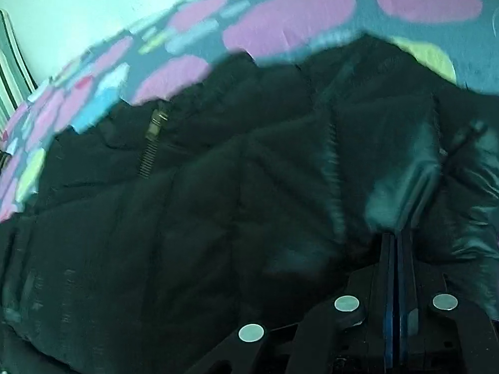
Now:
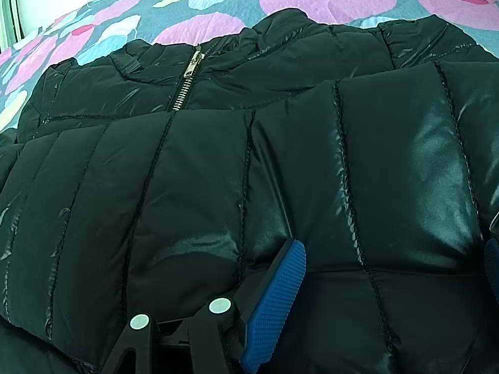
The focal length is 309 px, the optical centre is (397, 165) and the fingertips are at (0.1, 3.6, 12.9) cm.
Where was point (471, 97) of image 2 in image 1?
[357, 148]
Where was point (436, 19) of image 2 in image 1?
[363, 40]
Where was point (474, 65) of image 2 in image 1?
[368, 107]
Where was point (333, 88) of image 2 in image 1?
[238, 145]
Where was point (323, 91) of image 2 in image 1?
[222, 151]
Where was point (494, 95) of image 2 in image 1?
[382, 143]
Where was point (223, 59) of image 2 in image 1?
[171, 119]
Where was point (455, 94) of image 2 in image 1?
[342, 144]
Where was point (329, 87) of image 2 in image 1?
[233, 144]
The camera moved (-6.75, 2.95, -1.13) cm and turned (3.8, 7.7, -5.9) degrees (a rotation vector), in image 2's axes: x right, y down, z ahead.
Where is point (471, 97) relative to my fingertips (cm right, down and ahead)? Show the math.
In image 1: (357, 148)
Lens distortion: small
Without the rotation = (357, 148) rotated by (-3.8, -7.7, 5.9) degrees = (315, 162)
Shift in x = 315 - 471 = -156 px
Pixels from centre = 315 - 397 = -82 px
Depth = (focal length * move right - pixels from centre * move ahead) / shift = (309 * (-6.75) - (-82) * (-1.13)) / (-156) = (-2085.75 - 92.66) / (-156) = -2178.41 / (-156) = 14.0 cm
Right of the camera: about 3.5 cm
Down from the camera: about -3.2 cm
From the fingertips = (right, down, depth) - fingertips = (3.5, -3.2, 14.0) - (0.1, 3.6, 12.9) = (3.4, -6.8, 1.1) cm
Would closing now pinch that exact spot? no
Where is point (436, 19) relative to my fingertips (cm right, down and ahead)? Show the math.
In image 1: (363, 40)
Lens distortion: significant, but it mostly cancels in the depth
Without the rotation = (363, 40) rotated by (-3.8, -7.7, 5.9) degrees = (334, 56)
Shift in x = 334 - 436 = -102 px
Pixels from centre = 334 - 397 = -63 px
Depth = (focal length * move right - pixels from centre * move ahead) / shift = (309 * (-6.75) - (-63) * (-1.13)) / (-102) = (-2085.75 - 71.19) / (-102) = -2156.94 / (-102) = 21.1 cm
Right of the camera: about 2.9 cm
Down from the camera: about -10.9 cm
From the fingertips = (right, down, depth) - fingertips = (2.9, -10.9, 21.1) - (0.1, 3.6, 12.9) = (2.8, -14.5, 8.2) cm
Would closing now pinch that exact spot? no
